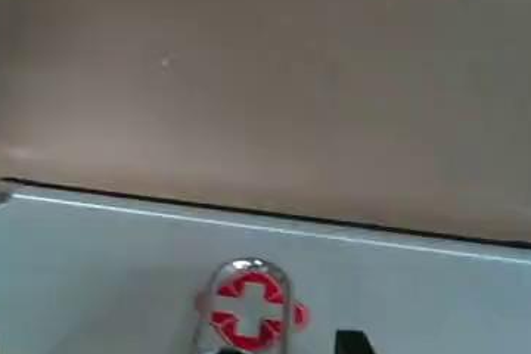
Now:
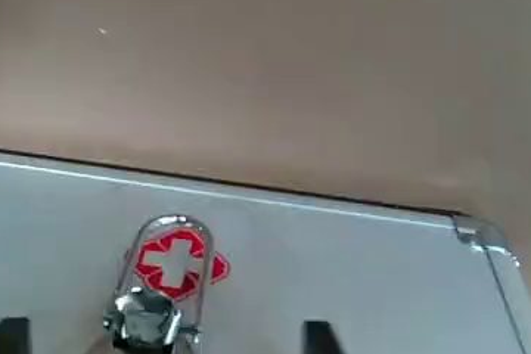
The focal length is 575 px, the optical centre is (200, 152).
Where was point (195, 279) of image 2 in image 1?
[273, 328]
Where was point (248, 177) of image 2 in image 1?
[318, 211]
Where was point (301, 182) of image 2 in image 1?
[376, 215]
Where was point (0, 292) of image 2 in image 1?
[66, 344]
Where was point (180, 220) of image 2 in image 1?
[255, 264]
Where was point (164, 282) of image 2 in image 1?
[239, 331]
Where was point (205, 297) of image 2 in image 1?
[289, 352]
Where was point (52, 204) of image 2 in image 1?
[114, 245]
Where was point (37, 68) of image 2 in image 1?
[95, 102]
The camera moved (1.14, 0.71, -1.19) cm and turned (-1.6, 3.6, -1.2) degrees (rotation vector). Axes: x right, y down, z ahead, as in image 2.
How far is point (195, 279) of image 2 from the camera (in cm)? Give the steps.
Match in image 1: (273, 328)
Lens distortion: small
With the camera's turn undone = (273, 328) rotated by (1.6, -3.6, 1.2) degrees = (233, 311)
Parallax in x = 233 - 195 = 38 px
Pixels from centre = 233 - 200 = 33 px
Depth = (focal length * move right - pixels from centre * move ahead) / parallax = (575 * 1.14 - 33 * (-1.19)) / 38 = (655.5 - (-39.27)) / 38 = 694.77 / 38 = 18.3 cm
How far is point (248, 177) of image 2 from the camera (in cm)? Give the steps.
Match in image 1: (318, 211)
Lens distortion: small
With the camera's turn undone = (318, 211) rotated by (1.6, -3.6, 1.2) degrees = (279, 196)
Parallax in x = 279 - 248 = 31 px
Pixels from centre = 279 - 200 = 79 px
Depth = (focal length * move right - pixels from centre * move ahead) / parallax = (575 * 1.14 - 79 * (-1.19)) / 31 = (655.5 - (-94.01)) / 31 = 749.51 / 31 = 24.2 cm
